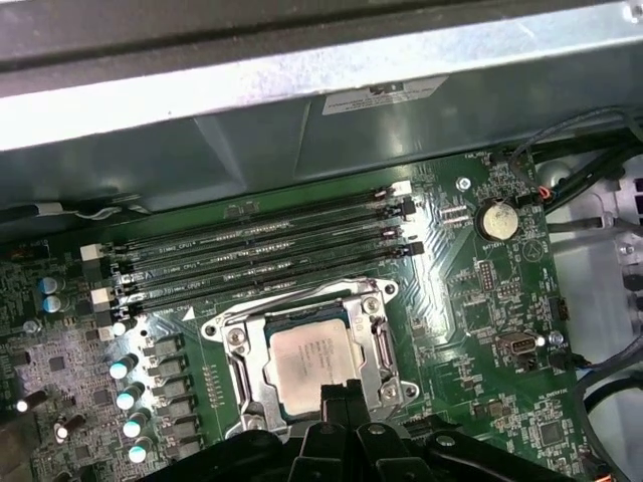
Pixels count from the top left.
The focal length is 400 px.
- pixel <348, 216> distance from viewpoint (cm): 21
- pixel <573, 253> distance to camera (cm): 24
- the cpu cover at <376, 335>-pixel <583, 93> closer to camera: pixel <583, 93>
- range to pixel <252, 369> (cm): 20
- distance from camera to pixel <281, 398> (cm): 20
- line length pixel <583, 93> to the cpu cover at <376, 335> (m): 0.14
